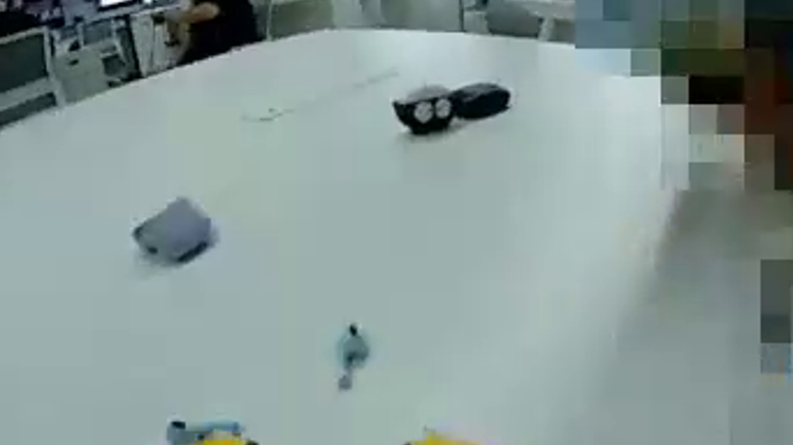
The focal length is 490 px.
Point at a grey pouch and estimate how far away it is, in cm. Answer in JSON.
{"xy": [179, 232], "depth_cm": 34.3}
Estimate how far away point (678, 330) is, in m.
0.21
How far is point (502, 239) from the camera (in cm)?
32.1
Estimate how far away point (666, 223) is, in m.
0.31
